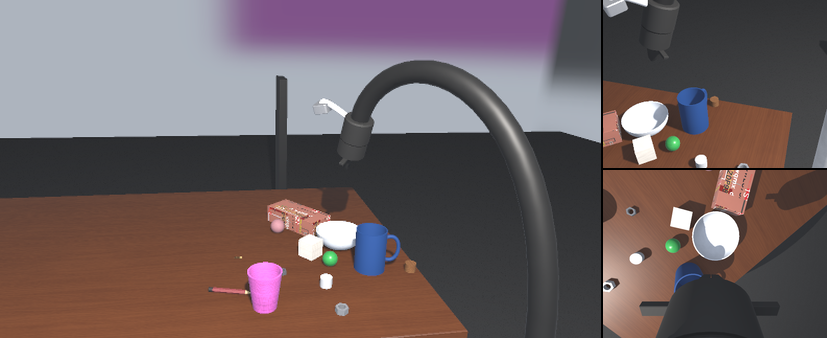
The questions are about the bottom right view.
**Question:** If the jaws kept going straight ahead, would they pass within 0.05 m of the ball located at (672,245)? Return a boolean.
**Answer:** false

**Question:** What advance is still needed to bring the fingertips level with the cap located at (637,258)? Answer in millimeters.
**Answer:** 180 mm

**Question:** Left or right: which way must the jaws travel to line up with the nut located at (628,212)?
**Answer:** left

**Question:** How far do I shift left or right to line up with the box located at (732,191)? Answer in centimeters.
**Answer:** 5.7 cm to the right

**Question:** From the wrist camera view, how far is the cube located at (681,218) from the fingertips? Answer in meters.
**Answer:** 0.226 m

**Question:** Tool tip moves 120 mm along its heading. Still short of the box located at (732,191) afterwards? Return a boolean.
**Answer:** true

